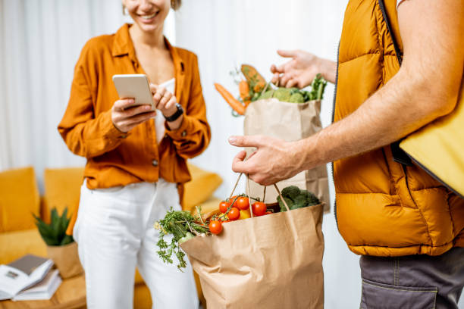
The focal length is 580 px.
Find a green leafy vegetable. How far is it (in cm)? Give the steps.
Position in the image: (178, 233)
Edge pixels: (162, 260), (189, 212)
Apparent span = sqrt((189 - 162)^2 + (260 - 212)^2) = 55 px
Actual span ≈ 11.3 cm
Depth = focal length * actual span / apparent span = 580 * 11.3 / 55 = 119.2 cm
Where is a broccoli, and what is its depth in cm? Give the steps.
Position in the image: (297, 198)
Edge pixels: (277, 198), (318, 199)
Apparent span = sqrt((318 - 277)^2 + (199 - 198)^2) = 41 px
Actual span ≈ 9.1 cm
Depth = focal length * actual span / apparent span = 580 * 9.1 / 41 = 128.7 cm
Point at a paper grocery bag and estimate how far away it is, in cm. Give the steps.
Position in the image: (287, 131)
Edge pixels: (271, 99), (325, 210)
Apparent span = sqrt((325 - 271)^2 + (210 - 99)^2) = 123 px
Actual span ≈ 34.7 cm
Depth = focal length * actual span / apparent span = 580 * 34.7 / 123 = 163.6 cm
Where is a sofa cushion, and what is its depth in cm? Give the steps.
Position in the image: (61, 190)
Edge pixels: (48, 221), (71, 167)
Apparent span = sqrt((71 - 48)^2 + (221 - 167)^2) = 59 px
Actual span ≈ 29.8 cm
Depth = focal length * actual span / apparent span = 580 * 29.8 / 59 = 292.9 cm
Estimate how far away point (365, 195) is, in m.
1.155
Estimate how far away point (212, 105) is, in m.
3.066
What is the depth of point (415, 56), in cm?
102.0
